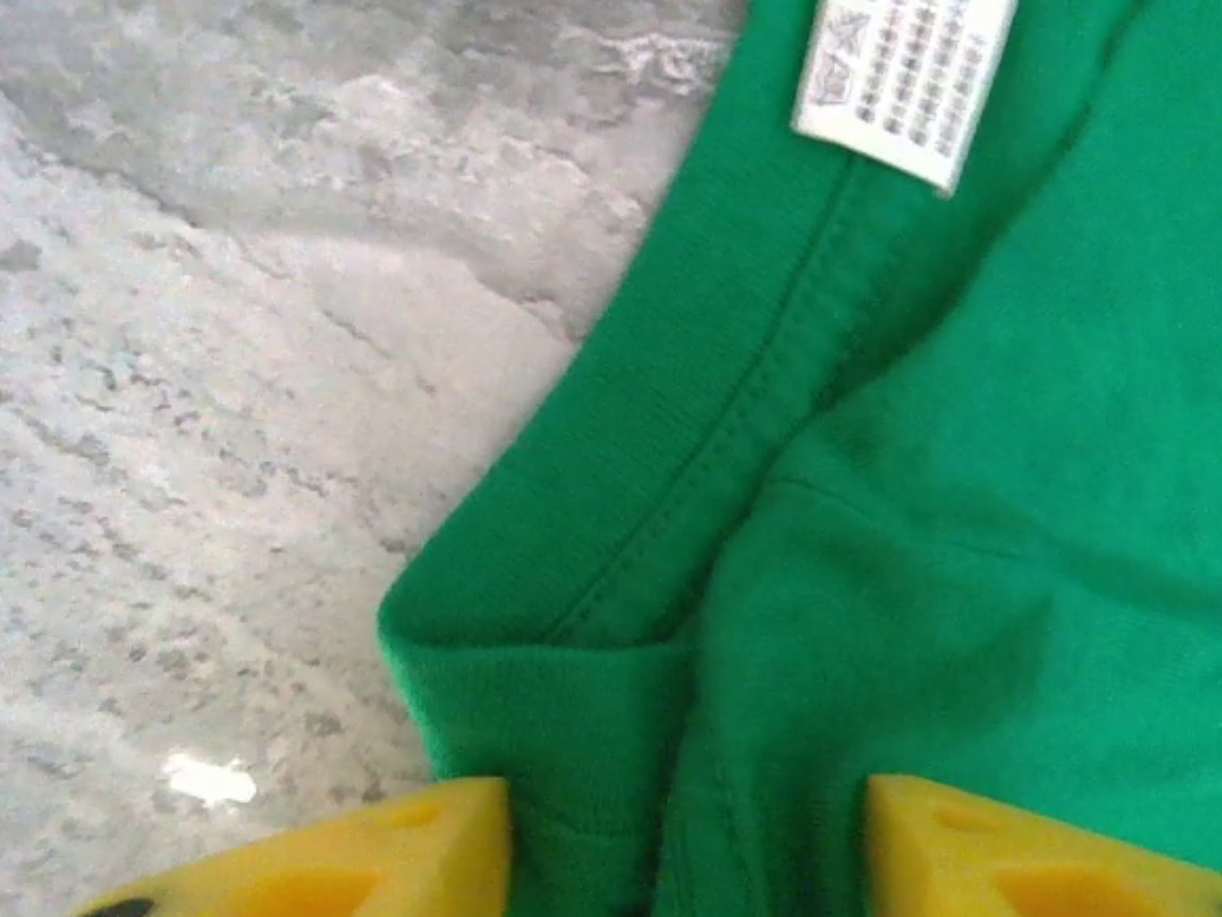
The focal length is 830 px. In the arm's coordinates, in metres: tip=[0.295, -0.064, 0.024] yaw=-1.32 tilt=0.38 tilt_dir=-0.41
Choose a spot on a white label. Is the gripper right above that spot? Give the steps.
White label: pixel (907, 73)
Going straight down, the gripper lands at: (684, 822)
Gap right in the image ≈ 0.025 m
Gap up in the image ≈ 0.080 m
Image right, in the arm's axes = (cos(yaw), sin(yaw)) = (cos(-1.32), sin(-1.32)) = (0.248, -0.969)
Image up, in the arm's axes = (-sin(yaw), cos(yaw)) = (0.969, 0.248)
Move = gap right * image right + gap up * image up = 0.025 * (0.248, -0.969) + 0.080 * (0.969, 0.248) = (0.084, -0.004) m
New position = tip + move = (0.295, -0.064) + (0.084, -0.004) = (0.379, -0.068) m
Length of the move = sqrt(0.084^2 + (-0.004)^2) = 0.084 m
Lined up (within 0.02 m)? 0.084 >= 0.02, so no
